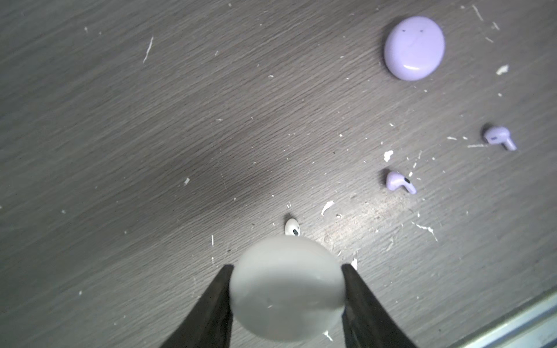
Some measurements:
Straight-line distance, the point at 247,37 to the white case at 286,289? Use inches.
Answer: 7.6
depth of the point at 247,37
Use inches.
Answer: 7.1
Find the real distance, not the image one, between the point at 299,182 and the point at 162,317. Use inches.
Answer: 7.0
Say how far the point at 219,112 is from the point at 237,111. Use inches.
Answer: 0.7
